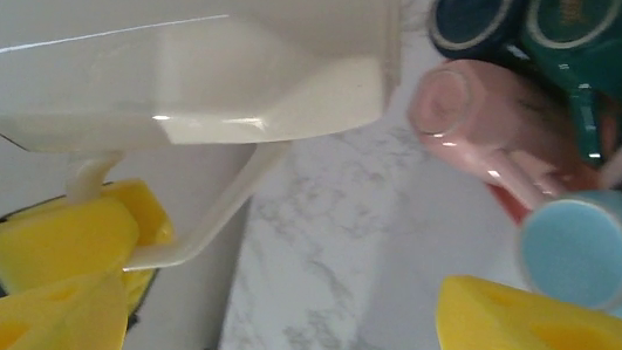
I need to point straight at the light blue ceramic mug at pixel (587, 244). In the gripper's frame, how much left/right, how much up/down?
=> Right by 14.6 cm and down by 7.4 cm
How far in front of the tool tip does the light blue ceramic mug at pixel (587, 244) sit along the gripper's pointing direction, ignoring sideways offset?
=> 10.5 cm
